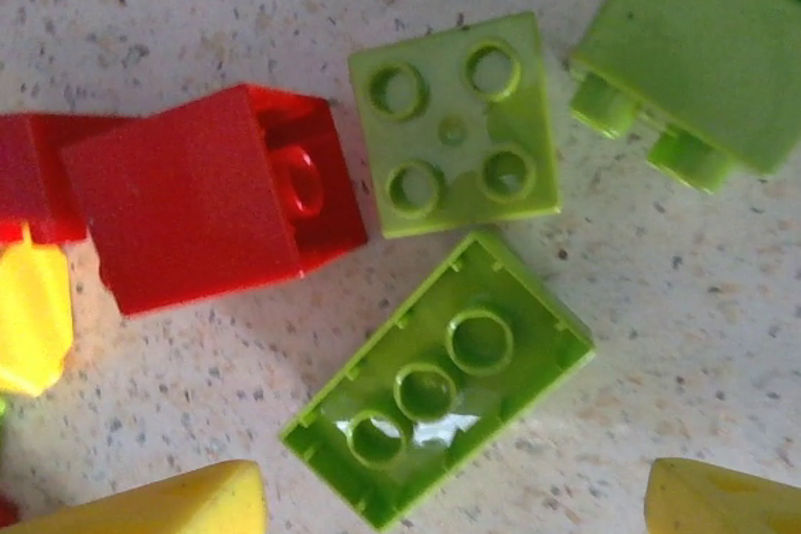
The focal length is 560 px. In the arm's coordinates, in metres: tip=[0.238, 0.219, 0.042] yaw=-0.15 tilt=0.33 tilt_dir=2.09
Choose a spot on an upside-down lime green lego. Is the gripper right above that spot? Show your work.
Upside-down lime green lego: pixel (442, 377)
Going straight down, the gripper lands at: (473, 439)
Error right in the image ≈ -0.006 m
Error up in the image ≈ 0.011 m
Image right, in the arm's axes = (cos(yaw), sin(yaw)) = (cos(-0.15), sin(-0.15)) = (0.989, -0.149)
Image up, in the arm's axes = (-sin(yaw), cos(yaw)) = (0.149, 0.989)
Move = error right × image right + error up × image up = -0.006 × (0.989, -0.149) + 0.011 × (0.149, 0.989) = (-0.004, 0.012) m
Target = tip + move = (0.238, 0.219) + (-0.004, 0.012) = (0.234, 0.231) m
Length of the move = √((-0.004)² + 0.012²) = 0.013 m
Lined up (within 0.02 m)? 0.013 < 0.02, so yes
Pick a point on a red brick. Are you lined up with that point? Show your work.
Red brick: pixel (205, 200)
Going straight down, the gripper lands at: (473, 439)
Error right in the image ≈ -0.041 m
Error up in the image ≈ 0.047 m
Image right, in the arm's axes = (cos(yaw), sin(yaw)) = (cos(-0.15), sin(-0.15)) = (0.989, -0.149)
Image up, in the arm's axes = (-sin(yaw), cos(yaw)) = (0.149, 0.989)
Move = error right × image right + error up × image up = -0.041 × (0.989, -0.149) + 0.047 × (0.149, 0.989) = (-0.034, 0.053) m
Target = tip + move = (0.238, 0.219) + (-0.034, 0.053) = (0.204, 0.272) m
Length of the move = √((-0.034)² + 0.053²) = 0.063 m
Lined up (within 0.02 m)? 0.063 ≥ 0.02, so no
